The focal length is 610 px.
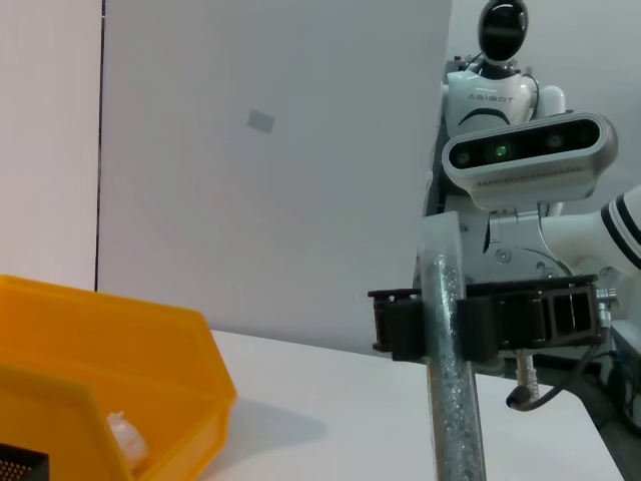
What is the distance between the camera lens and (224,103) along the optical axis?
2.362ft

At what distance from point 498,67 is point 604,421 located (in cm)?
139.8

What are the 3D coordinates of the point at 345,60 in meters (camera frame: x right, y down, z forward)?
(0.035, -0.206, 0.690)

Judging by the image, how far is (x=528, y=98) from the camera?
2136mm

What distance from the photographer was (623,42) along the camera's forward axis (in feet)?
7.76

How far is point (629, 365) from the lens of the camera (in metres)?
2.38

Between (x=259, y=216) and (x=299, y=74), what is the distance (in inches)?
6.82

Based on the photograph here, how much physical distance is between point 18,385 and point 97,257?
0.45m

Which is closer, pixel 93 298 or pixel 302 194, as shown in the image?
pixel 93 298

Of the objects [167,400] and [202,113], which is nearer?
[167,400]

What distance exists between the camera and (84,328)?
0.48 m

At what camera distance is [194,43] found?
712 millimetres

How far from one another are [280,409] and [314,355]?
0.457ft

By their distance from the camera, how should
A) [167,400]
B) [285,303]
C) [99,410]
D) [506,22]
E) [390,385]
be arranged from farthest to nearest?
[506,22] → [285,303] → [390,385] → [167,400] → [99,410]

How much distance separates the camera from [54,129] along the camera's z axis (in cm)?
66.7

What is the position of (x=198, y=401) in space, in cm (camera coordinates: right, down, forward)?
(-8.7, 11.9, 46.1)

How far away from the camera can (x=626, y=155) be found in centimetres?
244.3

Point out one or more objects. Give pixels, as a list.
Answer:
- knife (449,340)
